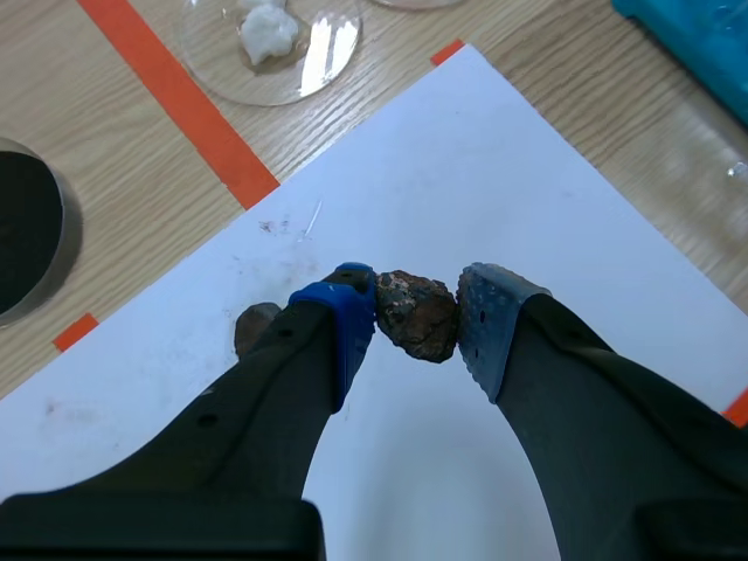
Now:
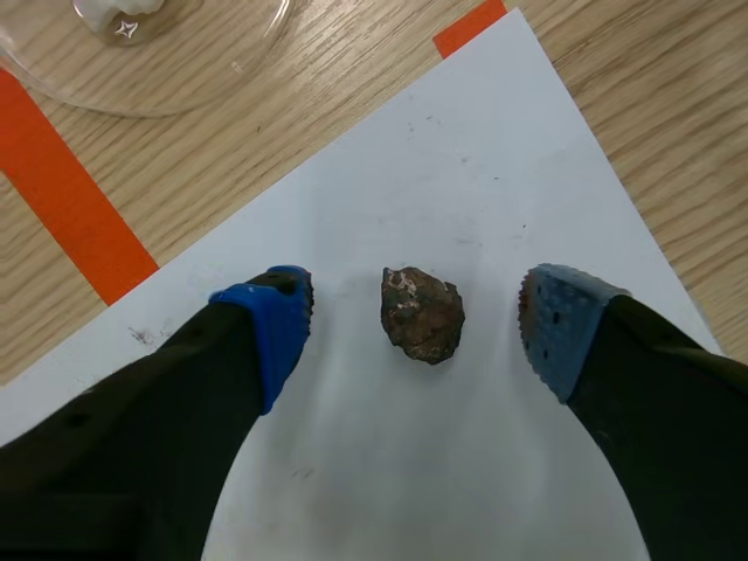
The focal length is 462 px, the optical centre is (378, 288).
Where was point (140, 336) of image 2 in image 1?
[266, 226]
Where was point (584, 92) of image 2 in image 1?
[512, 76]
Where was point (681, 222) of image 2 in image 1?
[581, 133]
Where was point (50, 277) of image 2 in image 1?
[211, 197]
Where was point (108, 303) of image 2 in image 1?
[245, 208]
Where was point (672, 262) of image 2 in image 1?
[582, 154]
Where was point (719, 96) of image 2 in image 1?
[581, 73]
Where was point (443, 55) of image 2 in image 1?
[434, 66]
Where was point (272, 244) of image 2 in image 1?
[350, 164]
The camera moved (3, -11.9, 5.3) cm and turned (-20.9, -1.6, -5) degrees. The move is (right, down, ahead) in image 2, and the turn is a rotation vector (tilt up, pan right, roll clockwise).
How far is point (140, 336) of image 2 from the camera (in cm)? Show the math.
Match in image 1: (266, 226)
Lens distortion: small
Without the rotation = (266, 226) rotated by (20.9, 1.6, 5) degrees = (280, 27)
Disparity in y = 27 − 336 = -309 px
Pixels from centre = 27 − 288 = -261 px
Depth = (focal length × move down − pixels from centre × move ahead) / disparity = (462 × (-11.9) − (-261) × 5.3) / (-309) = (-5497.8 − (-1383.3)) / (-309) = -4114.5 / (-309) = 13.3 cm
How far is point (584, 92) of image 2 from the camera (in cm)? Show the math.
Match in image 1: (512, 76)
Lens distortion: small
Without the rotation = (512, 76) rotated by (20.9, 1.6, 5) degrees = (600, -168)
Disparity in y = -168 − 92 = -260 px
Pixels from centre = -168 − 288 = -456 px
Depth = (focal length × move down − pixels from centre × move ahead) / disparity = (462 × (-11.9) − (-456) × 5.3) / (-260) = (-5497.8 − (-2416.8)) / (-260) = -3081 / (-260) = 11.8 cm
